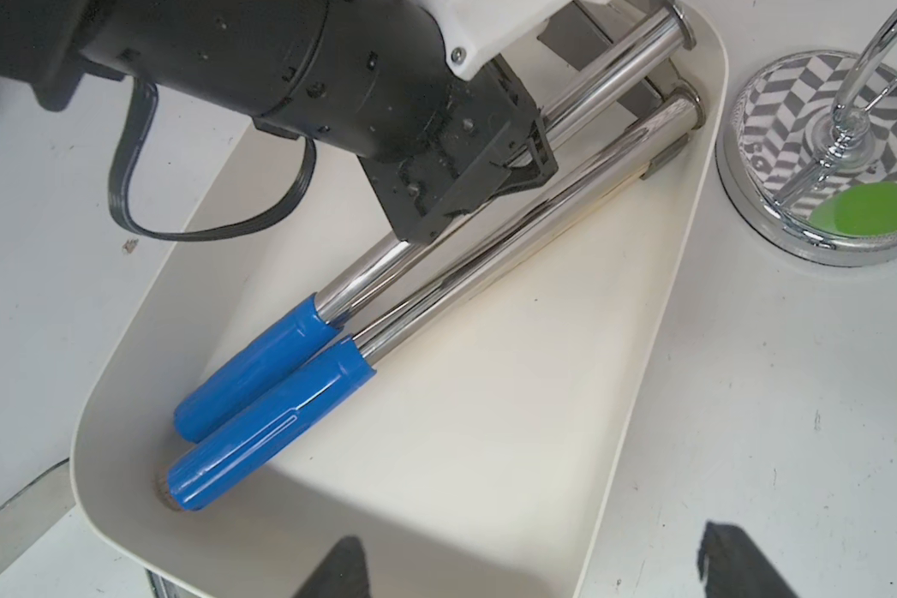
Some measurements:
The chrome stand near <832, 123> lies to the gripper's right.
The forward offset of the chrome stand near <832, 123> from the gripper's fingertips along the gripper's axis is 12.2 in.
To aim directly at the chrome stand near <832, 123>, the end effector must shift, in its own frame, down.
